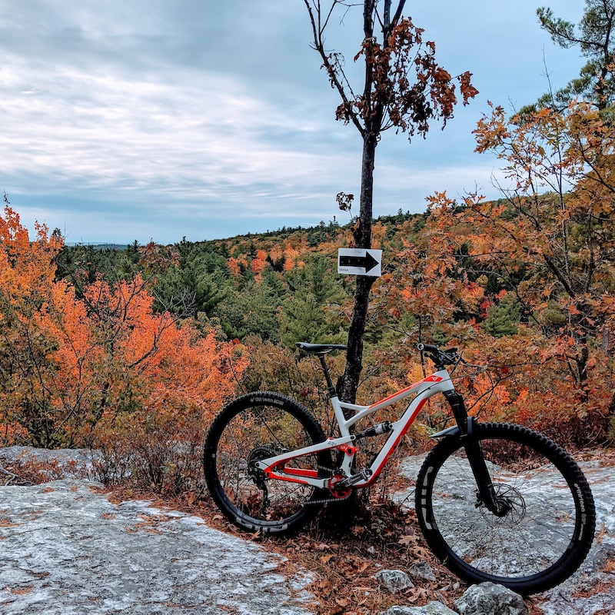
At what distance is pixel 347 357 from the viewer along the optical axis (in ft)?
12.5

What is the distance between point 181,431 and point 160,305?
31153 mm

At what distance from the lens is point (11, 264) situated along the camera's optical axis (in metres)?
23.7

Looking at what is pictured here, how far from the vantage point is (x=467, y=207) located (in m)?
7.75

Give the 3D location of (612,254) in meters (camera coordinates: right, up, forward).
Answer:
(4.81, 0.84, 7.70)

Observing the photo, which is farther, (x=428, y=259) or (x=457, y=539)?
(x=428, y=259)

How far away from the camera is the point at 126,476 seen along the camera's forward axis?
15.5 feet

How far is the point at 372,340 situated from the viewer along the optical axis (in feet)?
93.2

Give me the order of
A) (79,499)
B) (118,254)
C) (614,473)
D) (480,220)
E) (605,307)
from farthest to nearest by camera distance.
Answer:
(118,254) > (480,220) > (605,307) > (614,473) > (79,499)

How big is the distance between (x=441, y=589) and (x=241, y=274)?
5233 centimetres

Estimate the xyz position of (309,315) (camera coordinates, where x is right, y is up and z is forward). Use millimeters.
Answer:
(109, -459, 27781)

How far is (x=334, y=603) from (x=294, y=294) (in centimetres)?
2853

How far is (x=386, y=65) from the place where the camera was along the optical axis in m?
3.62

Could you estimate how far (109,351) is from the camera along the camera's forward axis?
382 inches

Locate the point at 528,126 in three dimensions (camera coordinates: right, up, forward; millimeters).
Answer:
(3285, 2691, 7254)

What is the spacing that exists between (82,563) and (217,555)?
764 mm

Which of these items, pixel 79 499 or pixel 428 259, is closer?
pixel 79 499

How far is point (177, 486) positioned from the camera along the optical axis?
166 inches

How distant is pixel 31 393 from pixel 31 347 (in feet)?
3.23

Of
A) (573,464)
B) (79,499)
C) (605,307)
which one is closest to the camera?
(573,464)

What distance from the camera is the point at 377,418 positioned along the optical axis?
13.9ft

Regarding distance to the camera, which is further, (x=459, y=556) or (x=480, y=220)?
(x=480, y=220)

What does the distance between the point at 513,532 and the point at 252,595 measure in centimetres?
162
